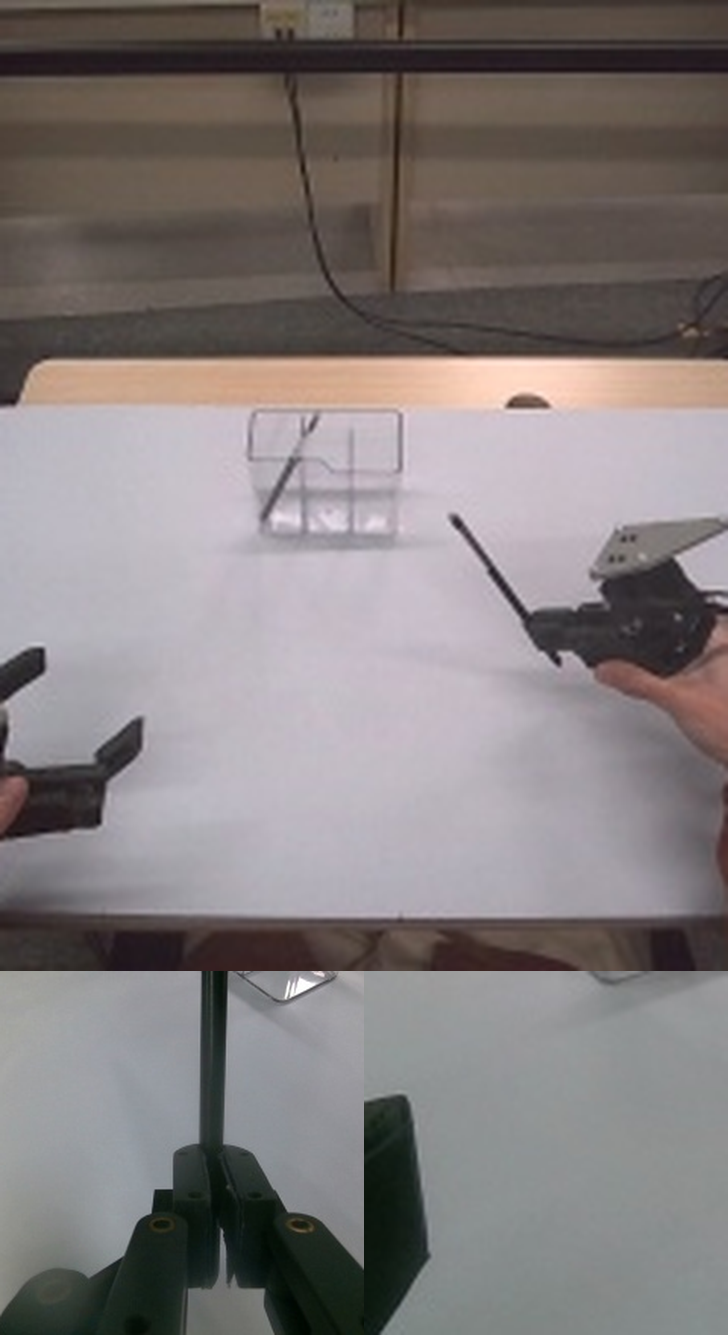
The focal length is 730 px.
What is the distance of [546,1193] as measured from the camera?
23.8cm

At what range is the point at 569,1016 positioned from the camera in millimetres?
316

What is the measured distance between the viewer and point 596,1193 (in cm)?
23.5

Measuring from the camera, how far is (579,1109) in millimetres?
268

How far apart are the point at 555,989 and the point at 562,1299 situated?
0.566 ft

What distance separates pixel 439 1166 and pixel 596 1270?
0.070m

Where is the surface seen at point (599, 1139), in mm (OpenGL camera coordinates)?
(19, 5, -254)

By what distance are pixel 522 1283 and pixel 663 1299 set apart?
40mm

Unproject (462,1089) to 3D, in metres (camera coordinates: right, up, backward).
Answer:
(-0.030, 0.025, -0.285)

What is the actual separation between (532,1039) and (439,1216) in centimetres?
9.9

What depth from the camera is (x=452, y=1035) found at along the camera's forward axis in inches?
12.38

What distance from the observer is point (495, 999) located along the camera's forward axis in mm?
333

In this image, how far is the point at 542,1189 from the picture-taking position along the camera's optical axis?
239 millimetres

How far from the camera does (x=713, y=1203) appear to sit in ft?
0.738

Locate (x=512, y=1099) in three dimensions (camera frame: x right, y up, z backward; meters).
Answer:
(-0.011, 0.020, -0.277)

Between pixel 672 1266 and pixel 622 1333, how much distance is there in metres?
0.026

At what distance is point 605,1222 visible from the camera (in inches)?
8.86
